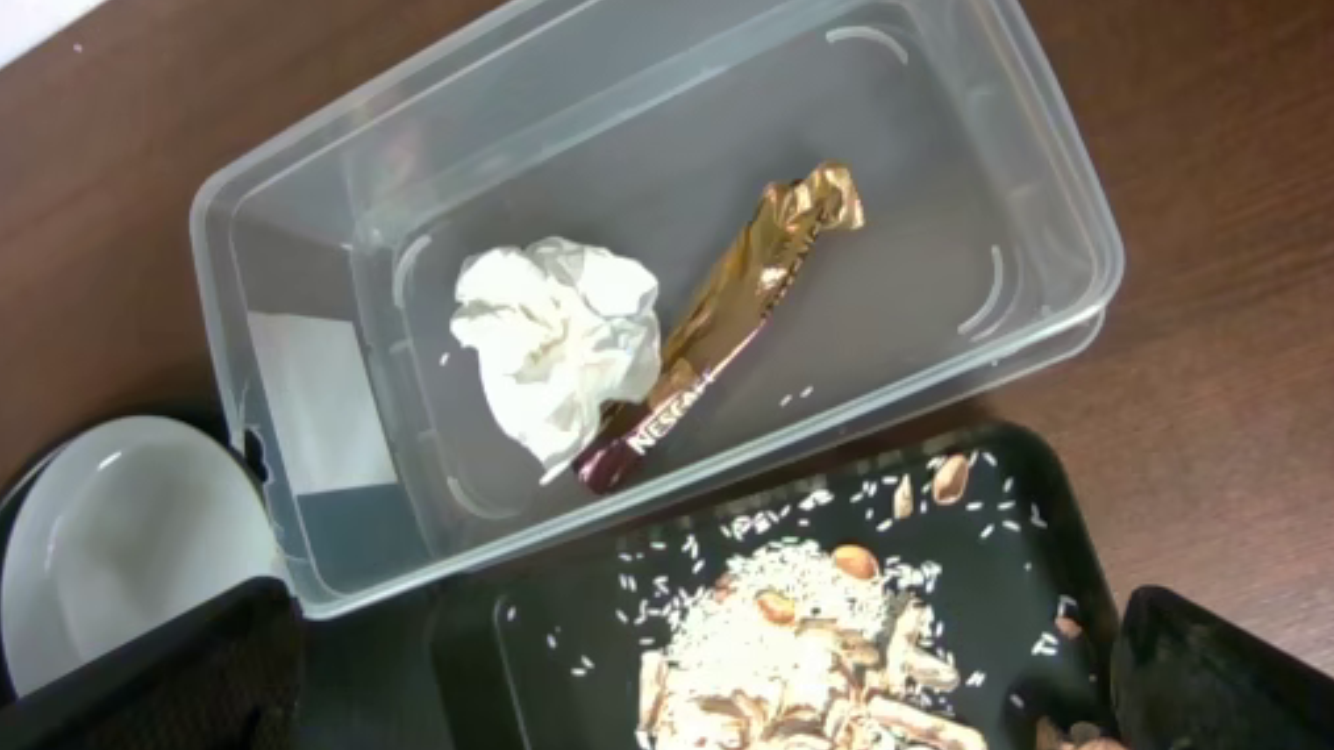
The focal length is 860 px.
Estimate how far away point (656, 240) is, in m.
0.398
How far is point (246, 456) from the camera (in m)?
0.328
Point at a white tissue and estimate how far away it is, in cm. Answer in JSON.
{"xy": [556, 319], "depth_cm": 35.5}
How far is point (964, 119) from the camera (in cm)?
36.5
